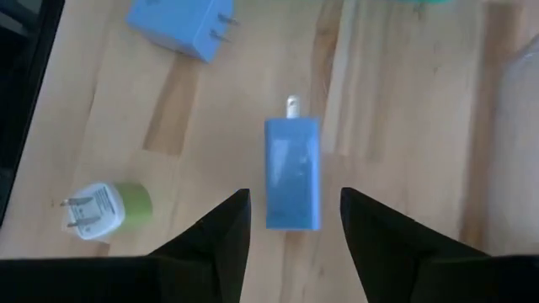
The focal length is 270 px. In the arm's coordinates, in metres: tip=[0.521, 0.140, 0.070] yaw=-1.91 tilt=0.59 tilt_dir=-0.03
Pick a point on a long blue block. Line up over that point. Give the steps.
Long blue block: at (293, 172)
Spot straight below the gripper: (305, 199)
Gap right in the image ≈ -0.006 m
Gap up in the image ≈ 0.013 m
Image right, in the arm's axes = (cos(yaw), sin(yaw)) = (cos(-1.91), sin(-1.91)) = (-0.333, -0.943)
Image up, in the arm's axes = (-sin(yaw), cos(yaw)) = (0.943, -0.333)
Move = gap right × image right + gap up × image up = -0.006 × (-0.333, -0.943) + 0.013 × (0.943, -0.333) = (0.014, 0.001) m
Target = tip + move = (0.521, 0.140) + (0.014, 0.001) = (0.535, 0.141) m
Length of the move = √(0.014² + 0.001²) = 0.014 m
Lined up already (within 0.02 m)? 0.014 < 0.02, so yes
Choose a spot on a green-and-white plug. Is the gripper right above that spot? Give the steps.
Green-and-white plug: at (106, 209)
Spot straight below the gripper: (305, 199)
Gap right in the image ≈ -0.117 m
Gap up in the image ≈ -0.006 m
Image right, in the arm's axes = (cos(yaw), sin(yaw)) = (cos(-1.91), sin(-1.91)) = (-0.333, -0.943)
Image up, in the arm's axes = (-sin(yaw), cos(yaw)) = (0.943, -0.333)
Move = gap right × image right + gap up × image up = -0.117 × (-0.333, -0.943) + (-0.006) × (0.943, -0.333) = (0.033, 0.112) m
Target = tip + move = (0.521, 0.140) + (0.033, 0.112) = (0.554, 0.252) m
Length of the move = √(0.033² + 0.112²) = 0.117 m
Lined up (within 0.02 m)? 0.117 ≥ 0.02, so no
